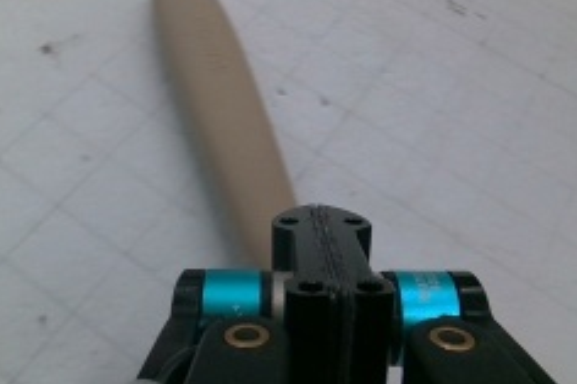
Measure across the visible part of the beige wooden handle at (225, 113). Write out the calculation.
True size ≈ 2.2 cm
Edges: (192, 126), (260, 100)
Size in the image = √((260 - 192)² + (126 - 100)²) = 73 px
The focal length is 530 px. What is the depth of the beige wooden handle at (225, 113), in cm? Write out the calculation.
Depth = focal length · true size / size in the image = 530 · 2.2 / 73 = 16.0 cm
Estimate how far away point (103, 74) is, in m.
0.17
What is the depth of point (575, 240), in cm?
15.7
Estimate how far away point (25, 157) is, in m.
0.15
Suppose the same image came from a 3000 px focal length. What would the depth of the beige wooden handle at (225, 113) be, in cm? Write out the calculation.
Depth = focal length · true size / size in the image = 3000 · 2.2 / 73 = 90.4 cm
